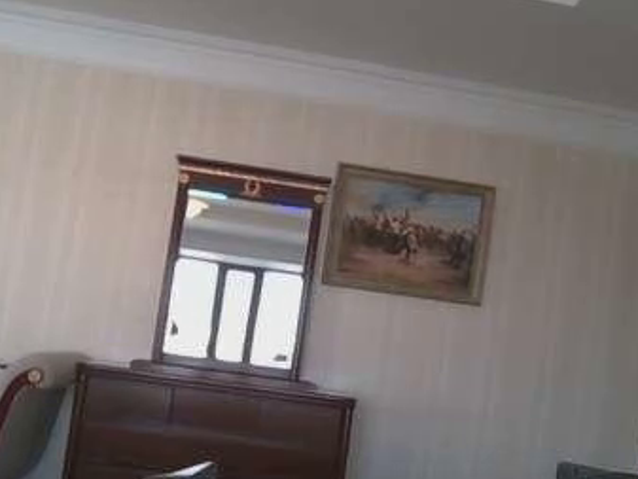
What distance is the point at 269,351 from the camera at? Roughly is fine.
12 feet
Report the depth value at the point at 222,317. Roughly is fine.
12 feet
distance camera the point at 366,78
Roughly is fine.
12 feet
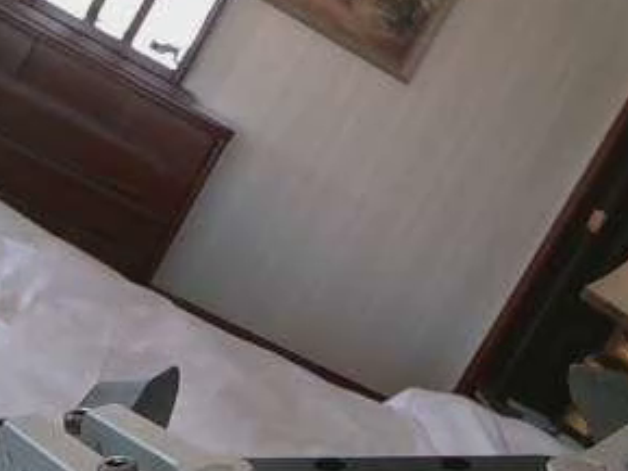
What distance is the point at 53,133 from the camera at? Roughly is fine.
10 feet
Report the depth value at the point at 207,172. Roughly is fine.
10 feet
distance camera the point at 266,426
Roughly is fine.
4 feet
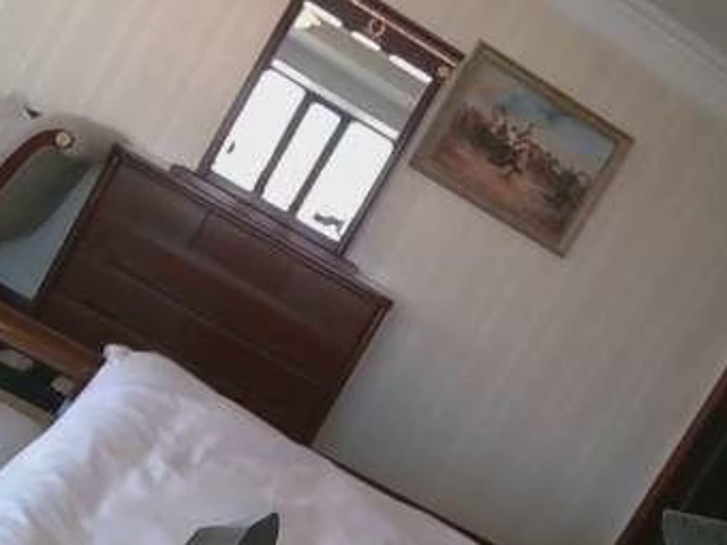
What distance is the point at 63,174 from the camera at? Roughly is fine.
10 feet
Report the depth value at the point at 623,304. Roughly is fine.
12 feet
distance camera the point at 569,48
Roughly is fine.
12 feet
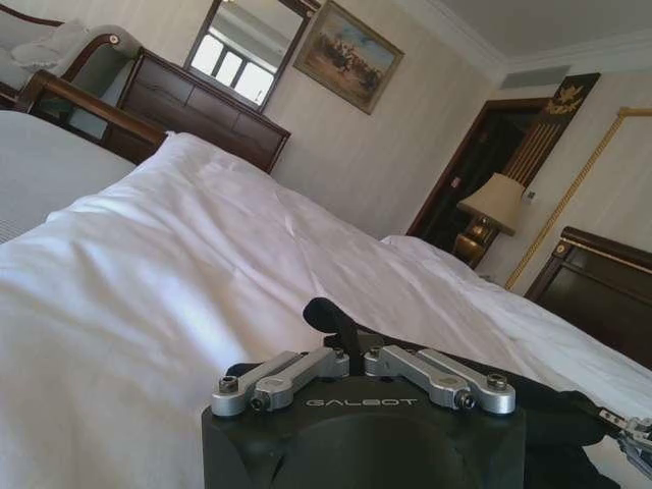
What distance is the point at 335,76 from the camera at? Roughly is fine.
11 feet
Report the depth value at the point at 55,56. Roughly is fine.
8 feet
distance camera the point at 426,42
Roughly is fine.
12 feet
